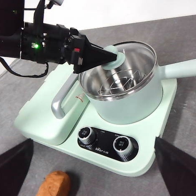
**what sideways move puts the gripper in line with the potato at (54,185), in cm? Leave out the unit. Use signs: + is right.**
-7.8

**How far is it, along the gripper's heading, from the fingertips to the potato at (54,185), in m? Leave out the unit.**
0.175

